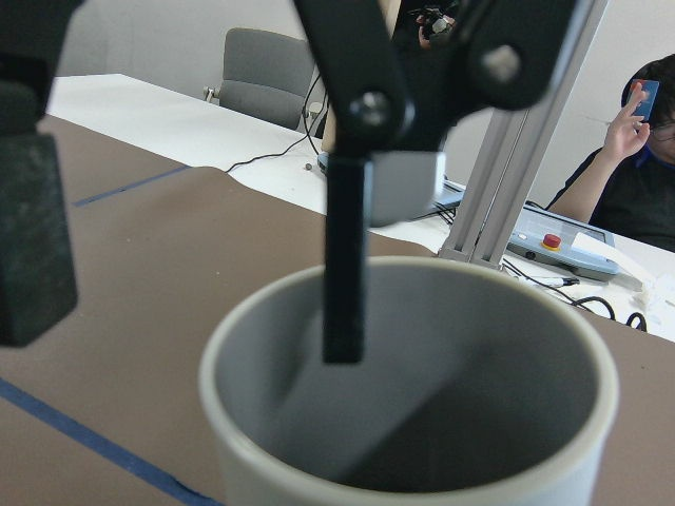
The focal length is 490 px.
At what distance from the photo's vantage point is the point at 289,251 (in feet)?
1.72

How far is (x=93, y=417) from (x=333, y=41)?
295mm

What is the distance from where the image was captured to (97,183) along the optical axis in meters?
0.57

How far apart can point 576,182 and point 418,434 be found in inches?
50.11

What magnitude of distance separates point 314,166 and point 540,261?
0.53m

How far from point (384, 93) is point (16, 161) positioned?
0.06 meters

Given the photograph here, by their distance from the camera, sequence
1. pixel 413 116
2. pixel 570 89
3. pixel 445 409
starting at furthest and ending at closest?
1. pixel 570 89
2. pixel 445 409
3. pixel 413 116

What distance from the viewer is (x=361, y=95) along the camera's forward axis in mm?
75

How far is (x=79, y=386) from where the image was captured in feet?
1.02

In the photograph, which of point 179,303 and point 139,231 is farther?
point 139,231

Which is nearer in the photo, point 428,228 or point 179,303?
point 179,303

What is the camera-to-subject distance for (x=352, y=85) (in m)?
0.07

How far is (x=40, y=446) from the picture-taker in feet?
0.88

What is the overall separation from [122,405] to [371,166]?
0.28 m

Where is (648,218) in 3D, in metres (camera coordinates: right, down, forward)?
(0.782, -0.082, 1.230)

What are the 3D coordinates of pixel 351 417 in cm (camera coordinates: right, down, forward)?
(0.4, 5.3, 15.4)

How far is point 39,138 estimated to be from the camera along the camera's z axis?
80mm

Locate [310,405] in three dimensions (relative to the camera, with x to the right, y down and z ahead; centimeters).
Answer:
(-0.8, 4.6, 14.6)

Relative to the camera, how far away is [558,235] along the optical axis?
94.8 centimetres

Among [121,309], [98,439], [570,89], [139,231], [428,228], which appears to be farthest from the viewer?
[428,228]

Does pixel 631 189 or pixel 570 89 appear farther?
pixel 631 189

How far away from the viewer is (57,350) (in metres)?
0.33

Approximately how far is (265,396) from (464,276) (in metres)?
0.06
